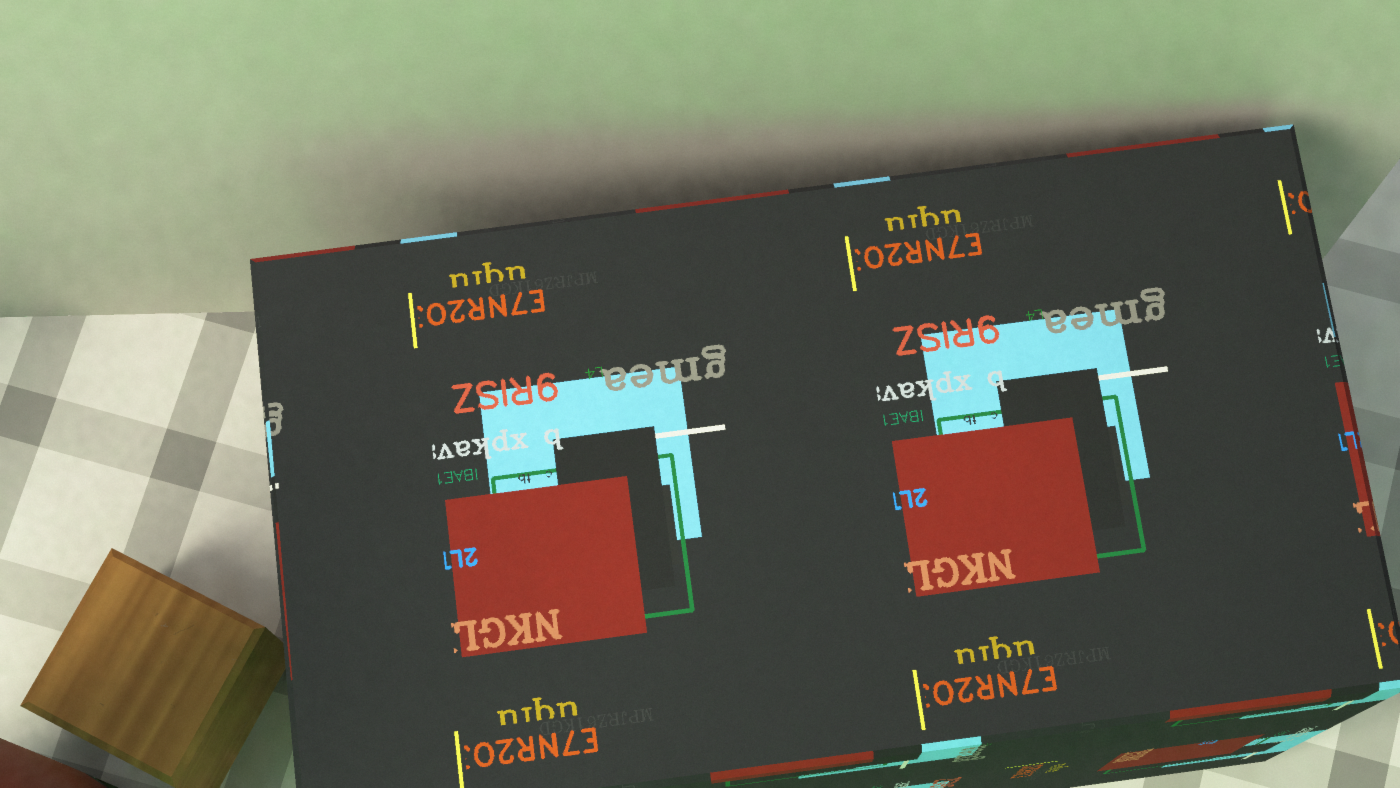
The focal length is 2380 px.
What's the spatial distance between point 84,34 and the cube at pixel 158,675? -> 0.100 metres
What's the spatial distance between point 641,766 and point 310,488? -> 0.050 metres
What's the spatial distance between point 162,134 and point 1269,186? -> 0.135 metres
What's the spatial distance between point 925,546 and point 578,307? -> 0.050 metres
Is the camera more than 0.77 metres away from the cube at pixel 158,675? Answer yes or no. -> no
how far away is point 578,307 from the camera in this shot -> 0.283 metres
